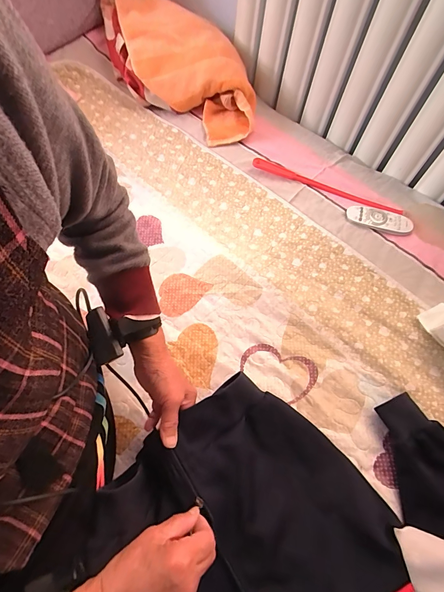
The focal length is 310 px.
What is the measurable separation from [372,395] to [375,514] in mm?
167

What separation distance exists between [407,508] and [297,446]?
0.572 feet

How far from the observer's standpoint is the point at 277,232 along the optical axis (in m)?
0.64

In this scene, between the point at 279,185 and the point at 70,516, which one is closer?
the point at 70,516

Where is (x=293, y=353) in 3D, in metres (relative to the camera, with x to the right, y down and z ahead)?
(0.126, 0.101, 0.542)

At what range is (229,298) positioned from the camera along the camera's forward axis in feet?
1.91

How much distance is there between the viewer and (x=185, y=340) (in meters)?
0.55

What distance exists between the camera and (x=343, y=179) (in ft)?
2.27

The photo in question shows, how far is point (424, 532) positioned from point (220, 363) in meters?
0.35

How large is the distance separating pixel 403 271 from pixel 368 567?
1.576ft

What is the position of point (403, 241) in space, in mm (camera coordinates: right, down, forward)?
(369, -112, 629)

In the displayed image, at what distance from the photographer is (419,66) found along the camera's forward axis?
0.64 meters

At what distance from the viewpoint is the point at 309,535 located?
15.96 inches

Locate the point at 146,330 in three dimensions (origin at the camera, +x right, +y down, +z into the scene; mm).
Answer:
(-96, 43, 391)

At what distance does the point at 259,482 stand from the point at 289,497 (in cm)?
4.6

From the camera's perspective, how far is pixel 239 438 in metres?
0.43

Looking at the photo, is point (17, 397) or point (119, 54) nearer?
point (17, 397)

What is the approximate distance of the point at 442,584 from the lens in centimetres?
37.2

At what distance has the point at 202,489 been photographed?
0.39 meters

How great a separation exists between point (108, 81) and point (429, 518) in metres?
1.15

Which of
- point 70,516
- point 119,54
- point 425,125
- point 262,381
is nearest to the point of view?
point 70,516

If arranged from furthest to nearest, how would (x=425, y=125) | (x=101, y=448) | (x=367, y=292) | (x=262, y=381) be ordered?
(x=425, y=125), (x=367, y=292), (x=262, y=381), (x=101, y=448)

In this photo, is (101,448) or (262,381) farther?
(262,381)
